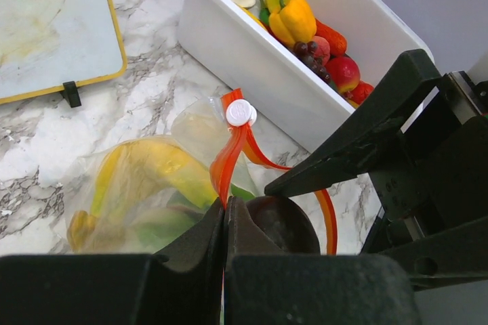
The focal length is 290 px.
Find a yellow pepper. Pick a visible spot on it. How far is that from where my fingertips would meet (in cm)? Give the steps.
Where the fingertips would meet: pixel (227, 202), depth ≈ 14.9 cm
Yellow pepper: pixel (292, 18), depth ≈ 51.1 cm
Forward = object depth − fingertip depth = 51.1 − 14.9 = 36.2 cm
Right of the fingertips ≈ 9.5 cm
Down from the fingertips ≈ -27.7 cm
Straight-line distance = √(forward² + right² + down²) = √(36.2² + 9.5² + (-27.7)²) = 46.6 cm
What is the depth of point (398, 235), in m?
0.51
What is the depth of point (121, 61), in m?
0.39
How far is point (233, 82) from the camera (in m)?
0.48
